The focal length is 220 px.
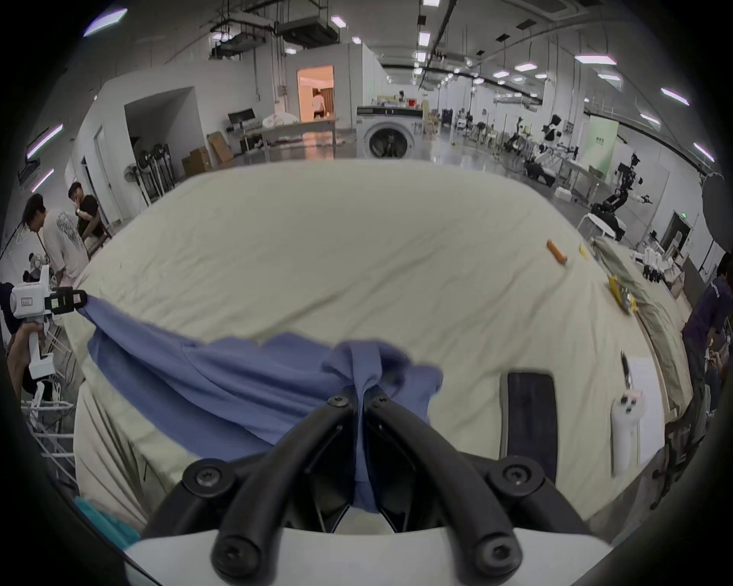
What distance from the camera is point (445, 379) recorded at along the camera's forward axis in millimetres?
220

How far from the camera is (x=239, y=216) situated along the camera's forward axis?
0.49 m

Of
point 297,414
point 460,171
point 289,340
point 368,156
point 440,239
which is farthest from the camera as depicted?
point 368,156

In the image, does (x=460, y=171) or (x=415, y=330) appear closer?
(x=415, y=330)

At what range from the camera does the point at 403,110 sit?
136.9cm

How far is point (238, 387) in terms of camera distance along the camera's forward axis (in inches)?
5.58

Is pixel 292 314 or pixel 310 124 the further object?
pixel 310 124

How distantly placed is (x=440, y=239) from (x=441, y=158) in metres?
3.98

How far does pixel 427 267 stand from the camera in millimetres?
343

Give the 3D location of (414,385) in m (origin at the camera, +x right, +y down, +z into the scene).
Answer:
(0.037, 0.072, 0.158)

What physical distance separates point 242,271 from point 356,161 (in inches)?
28.29

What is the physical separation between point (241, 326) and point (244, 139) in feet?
20.73

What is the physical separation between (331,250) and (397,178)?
43.3 cm

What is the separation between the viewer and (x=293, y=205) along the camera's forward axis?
20.01 inches

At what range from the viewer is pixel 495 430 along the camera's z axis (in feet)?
0.57

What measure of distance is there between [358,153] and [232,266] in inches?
73.03

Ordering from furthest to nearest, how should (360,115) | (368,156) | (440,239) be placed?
(368,156) > (360,115) > (440,239)

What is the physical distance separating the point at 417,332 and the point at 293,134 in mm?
2209

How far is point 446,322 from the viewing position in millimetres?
272

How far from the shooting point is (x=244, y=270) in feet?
1.14

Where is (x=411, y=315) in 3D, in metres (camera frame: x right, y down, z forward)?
(0.059, 0.029, 0.282)

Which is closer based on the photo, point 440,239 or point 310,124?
point 440,239

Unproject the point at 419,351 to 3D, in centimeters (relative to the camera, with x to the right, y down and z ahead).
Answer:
(6.2, 6.8, 24.6)
